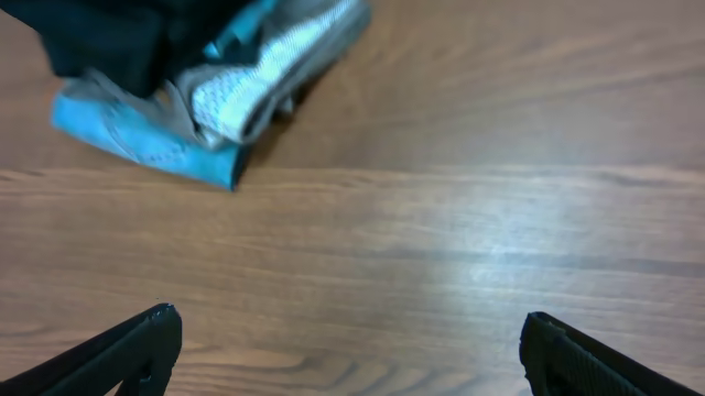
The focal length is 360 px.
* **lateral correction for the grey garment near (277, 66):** left
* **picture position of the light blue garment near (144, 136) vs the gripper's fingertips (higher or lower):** higher
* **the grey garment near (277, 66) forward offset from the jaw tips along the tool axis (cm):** 22.8
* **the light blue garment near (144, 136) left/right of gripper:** left
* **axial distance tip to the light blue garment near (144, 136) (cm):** 24.0
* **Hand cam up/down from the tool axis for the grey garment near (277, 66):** up
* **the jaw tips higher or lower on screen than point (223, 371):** higher
